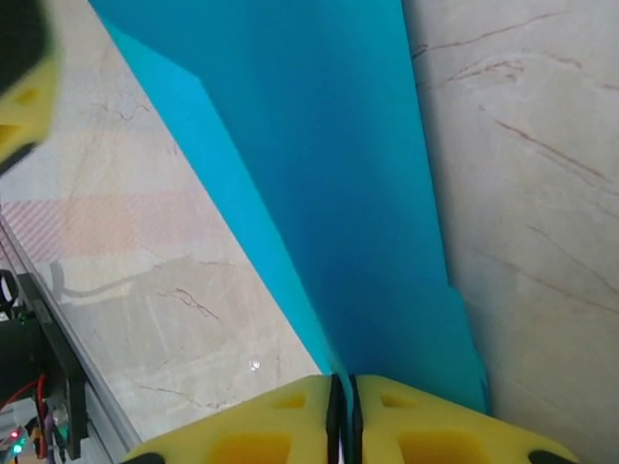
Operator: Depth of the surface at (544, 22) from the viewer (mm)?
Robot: about 64 millimeters
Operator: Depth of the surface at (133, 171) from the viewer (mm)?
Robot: about 205 millimeters
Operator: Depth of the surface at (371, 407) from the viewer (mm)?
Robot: about 75 millimeters
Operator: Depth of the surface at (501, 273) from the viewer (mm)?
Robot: about 75 millimeters
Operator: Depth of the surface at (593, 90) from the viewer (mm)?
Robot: about 60 millimeters
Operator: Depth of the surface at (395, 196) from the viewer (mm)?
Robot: about 85 millimeters
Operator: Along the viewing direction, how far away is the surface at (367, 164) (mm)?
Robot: about 87 millimeters
